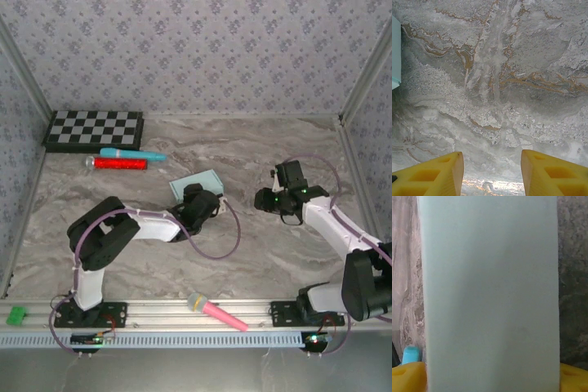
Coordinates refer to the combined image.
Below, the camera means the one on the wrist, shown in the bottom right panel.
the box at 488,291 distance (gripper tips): 45 millimeters
